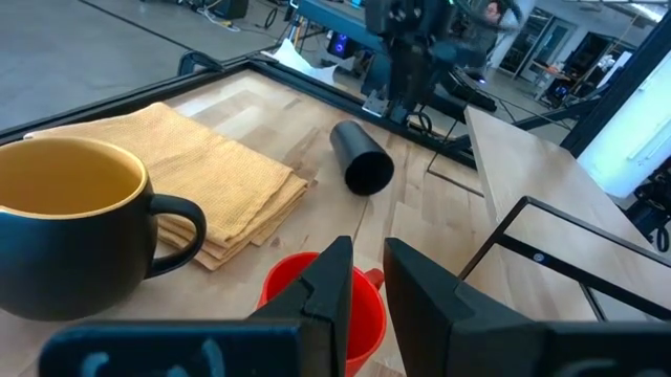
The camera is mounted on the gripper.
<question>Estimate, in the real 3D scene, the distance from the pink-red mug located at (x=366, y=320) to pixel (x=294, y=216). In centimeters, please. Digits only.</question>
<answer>20.6</answer>
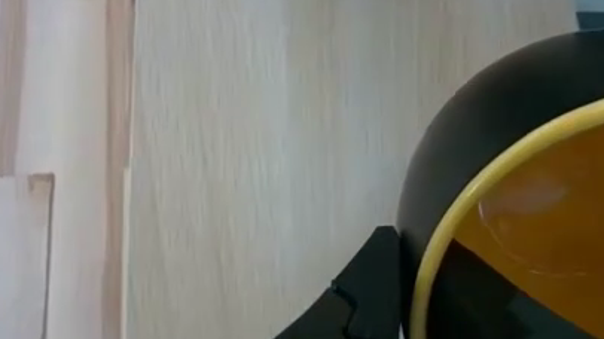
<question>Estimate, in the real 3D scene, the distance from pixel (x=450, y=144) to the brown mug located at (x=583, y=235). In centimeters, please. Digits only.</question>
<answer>7.1</answer>
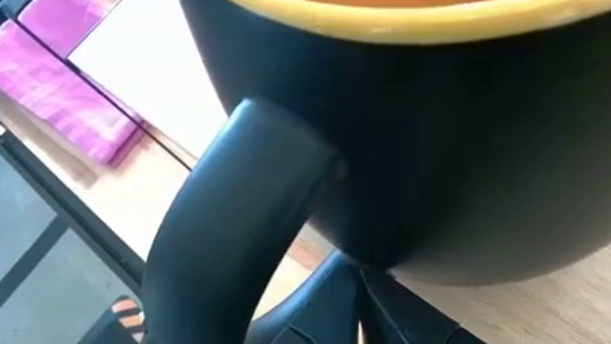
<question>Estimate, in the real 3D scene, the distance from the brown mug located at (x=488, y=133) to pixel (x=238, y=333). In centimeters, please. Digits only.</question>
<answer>4.5</answer>
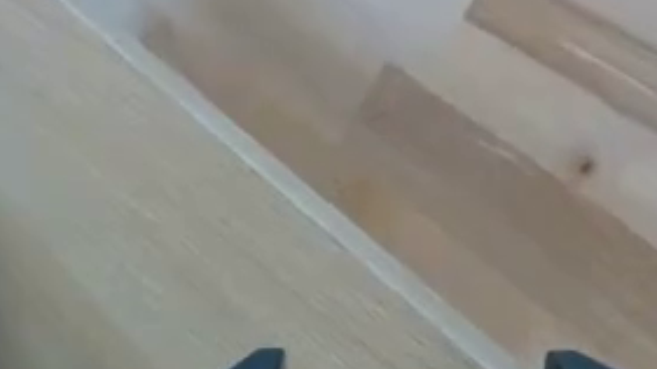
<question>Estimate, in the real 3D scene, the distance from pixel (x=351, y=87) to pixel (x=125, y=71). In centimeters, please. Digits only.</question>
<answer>14.8</answer>
